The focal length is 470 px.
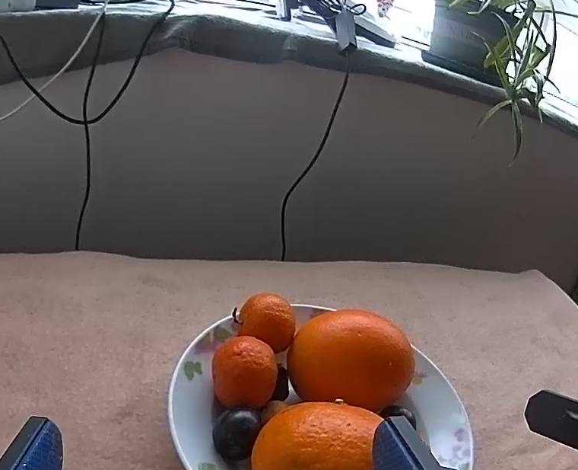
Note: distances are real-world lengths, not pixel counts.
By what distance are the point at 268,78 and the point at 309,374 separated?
333 mm

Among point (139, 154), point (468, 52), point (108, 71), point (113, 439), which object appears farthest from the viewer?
point (468, 52)

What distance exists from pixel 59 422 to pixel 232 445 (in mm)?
101

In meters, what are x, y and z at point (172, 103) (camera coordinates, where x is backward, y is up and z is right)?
(-0.457, 0.136, -0.115)

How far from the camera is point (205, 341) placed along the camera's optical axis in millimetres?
270

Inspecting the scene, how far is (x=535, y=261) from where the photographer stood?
76.7cm

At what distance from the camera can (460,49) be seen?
598 millimetres

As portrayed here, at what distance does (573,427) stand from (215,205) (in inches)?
17.02

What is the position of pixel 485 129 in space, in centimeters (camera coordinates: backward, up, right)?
(-59.1, 14.7, 27.0)

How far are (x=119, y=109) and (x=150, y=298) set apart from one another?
21.8 cm

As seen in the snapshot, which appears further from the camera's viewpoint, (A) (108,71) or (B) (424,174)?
(B) (424,174)

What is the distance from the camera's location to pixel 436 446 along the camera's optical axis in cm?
24.9

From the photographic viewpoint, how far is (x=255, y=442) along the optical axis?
216 millimetres

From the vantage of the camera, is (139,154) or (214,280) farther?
(139,154)

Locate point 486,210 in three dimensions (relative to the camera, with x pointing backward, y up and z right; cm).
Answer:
(-66.1, 4.3, 29.8)

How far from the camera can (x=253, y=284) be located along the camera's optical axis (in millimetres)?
385

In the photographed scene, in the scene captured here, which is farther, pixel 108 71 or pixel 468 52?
pixel 468 52

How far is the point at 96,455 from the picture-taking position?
21.3 centimetres

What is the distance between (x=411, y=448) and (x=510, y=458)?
243 millimetres

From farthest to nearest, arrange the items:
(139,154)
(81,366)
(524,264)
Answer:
(524,264)
(139,154)
(81,366)

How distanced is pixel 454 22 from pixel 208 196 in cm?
42.8

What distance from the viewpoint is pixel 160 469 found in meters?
0.22

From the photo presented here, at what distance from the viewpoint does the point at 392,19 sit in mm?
1198
